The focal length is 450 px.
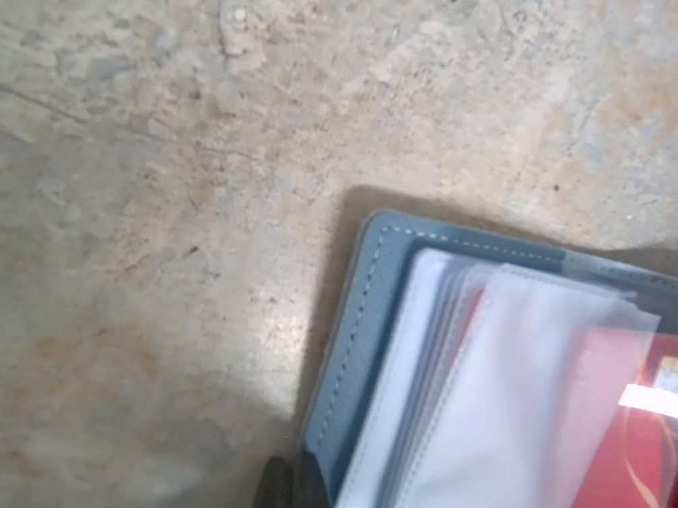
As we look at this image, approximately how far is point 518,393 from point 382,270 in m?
0.04

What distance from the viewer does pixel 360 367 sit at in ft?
0.31

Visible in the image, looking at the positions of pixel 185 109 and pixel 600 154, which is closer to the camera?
pixel 185 109

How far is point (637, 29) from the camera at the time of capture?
0.11 meters

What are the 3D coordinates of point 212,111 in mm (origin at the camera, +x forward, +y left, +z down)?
(73, 22, -23)

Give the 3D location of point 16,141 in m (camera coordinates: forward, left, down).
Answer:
(0.061, 0.049, -0.016)

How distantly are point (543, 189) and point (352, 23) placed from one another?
6.1 cm

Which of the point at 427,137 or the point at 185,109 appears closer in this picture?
the point at 185,109

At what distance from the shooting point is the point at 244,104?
0.07 meters

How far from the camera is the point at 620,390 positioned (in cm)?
11.6

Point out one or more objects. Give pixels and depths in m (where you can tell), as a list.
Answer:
- card (644, 463): 0.122 m
- clear sleeve (504, 386)

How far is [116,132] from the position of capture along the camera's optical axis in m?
0.07

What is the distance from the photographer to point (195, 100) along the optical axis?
0.07m

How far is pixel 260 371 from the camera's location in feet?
0.30

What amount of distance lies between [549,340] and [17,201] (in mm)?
107

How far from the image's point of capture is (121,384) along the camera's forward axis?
3.08 inches

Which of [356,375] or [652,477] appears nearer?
[356,375]

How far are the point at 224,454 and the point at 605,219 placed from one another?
0.11 meters
